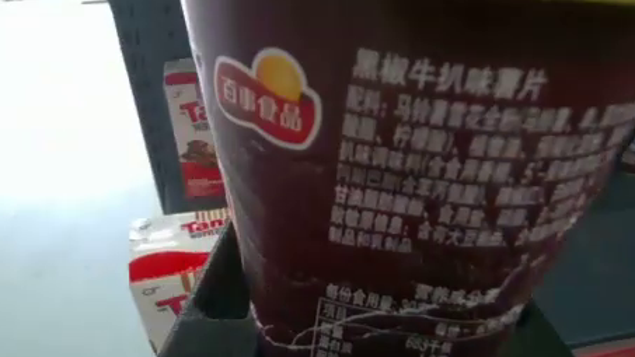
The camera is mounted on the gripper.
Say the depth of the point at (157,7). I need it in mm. It's about 408 mm away.
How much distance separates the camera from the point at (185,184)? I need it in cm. I'd say 46.6 cm.
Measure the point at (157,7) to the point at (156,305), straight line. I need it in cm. roughly 27.1 cm
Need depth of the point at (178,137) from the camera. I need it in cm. I'd estimate 43.1 cm.
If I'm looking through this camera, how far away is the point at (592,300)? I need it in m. 0.428 m, roughly.
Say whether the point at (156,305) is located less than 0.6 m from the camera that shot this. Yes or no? Yes
